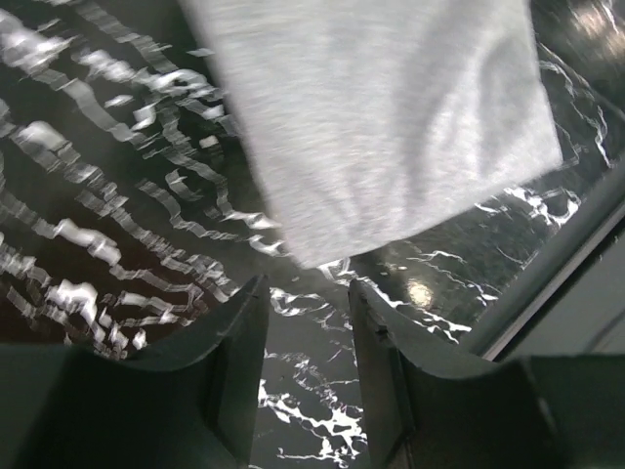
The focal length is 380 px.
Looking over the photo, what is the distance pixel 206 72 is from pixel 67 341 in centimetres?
25.5

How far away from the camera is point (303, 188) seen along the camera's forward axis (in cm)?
26.4

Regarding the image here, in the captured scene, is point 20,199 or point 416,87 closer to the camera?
point 416,87

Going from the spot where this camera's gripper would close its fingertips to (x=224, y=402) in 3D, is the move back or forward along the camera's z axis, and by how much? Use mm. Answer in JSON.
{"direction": "back", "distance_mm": 71}

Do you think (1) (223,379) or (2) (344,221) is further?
(2) (344,221)

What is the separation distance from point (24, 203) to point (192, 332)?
284 mm

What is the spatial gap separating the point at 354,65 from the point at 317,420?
29.8cm

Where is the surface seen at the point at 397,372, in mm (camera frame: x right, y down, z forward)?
(16, 26, 73)

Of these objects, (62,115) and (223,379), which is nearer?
(223,379)

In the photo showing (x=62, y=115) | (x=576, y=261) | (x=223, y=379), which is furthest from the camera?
(x=576, y=261)

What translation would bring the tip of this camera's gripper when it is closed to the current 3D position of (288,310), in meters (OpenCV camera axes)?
(-0.019, 0.040, 0.166)

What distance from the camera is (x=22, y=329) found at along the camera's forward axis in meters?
0.323

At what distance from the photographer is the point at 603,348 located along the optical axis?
0.318m

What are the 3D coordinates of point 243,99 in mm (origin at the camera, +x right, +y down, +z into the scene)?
(-43, -85, 233)

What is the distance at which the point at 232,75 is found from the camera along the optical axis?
22.8 centimetres

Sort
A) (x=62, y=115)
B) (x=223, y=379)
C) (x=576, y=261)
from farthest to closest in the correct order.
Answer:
(x=576, y=261), (x=62, y=115), (x=223, y=379)

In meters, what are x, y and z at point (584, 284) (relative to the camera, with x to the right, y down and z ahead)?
(0.219, 0.038, 0.304)

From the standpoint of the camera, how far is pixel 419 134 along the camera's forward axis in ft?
0.811

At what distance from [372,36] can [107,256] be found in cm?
25.5

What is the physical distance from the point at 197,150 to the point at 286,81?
0.087 m

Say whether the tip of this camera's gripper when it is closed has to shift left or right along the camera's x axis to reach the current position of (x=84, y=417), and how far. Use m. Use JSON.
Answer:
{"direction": "left", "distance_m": 0.021}

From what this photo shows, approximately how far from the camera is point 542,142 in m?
0.245

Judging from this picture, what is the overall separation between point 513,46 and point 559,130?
0.076m

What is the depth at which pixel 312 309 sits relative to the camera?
1.031ft

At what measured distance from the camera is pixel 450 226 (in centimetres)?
29.2

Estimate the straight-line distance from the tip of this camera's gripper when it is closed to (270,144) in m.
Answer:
0.130

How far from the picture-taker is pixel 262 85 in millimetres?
230
